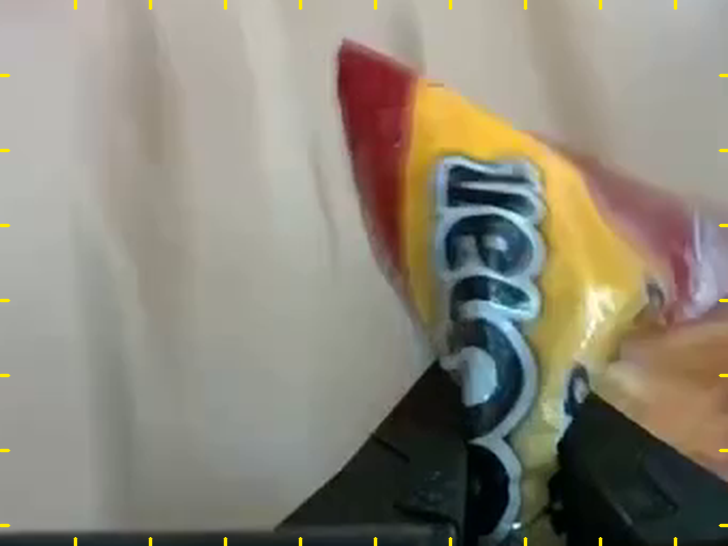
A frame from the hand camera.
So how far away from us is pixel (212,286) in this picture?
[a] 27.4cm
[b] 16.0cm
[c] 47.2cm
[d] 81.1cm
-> [b]
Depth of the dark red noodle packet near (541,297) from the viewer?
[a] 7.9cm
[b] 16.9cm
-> [a]
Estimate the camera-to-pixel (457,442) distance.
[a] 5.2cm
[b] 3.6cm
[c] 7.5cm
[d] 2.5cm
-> [c]
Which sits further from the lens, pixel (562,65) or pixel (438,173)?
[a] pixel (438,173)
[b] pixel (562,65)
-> [b]
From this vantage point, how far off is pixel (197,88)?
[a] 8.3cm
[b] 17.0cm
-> [b]
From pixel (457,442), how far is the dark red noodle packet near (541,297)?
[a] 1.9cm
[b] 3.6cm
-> [a]
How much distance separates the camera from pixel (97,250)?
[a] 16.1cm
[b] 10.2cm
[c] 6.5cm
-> [a]
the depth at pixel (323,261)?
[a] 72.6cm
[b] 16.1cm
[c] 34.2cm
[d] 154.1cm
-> [b]
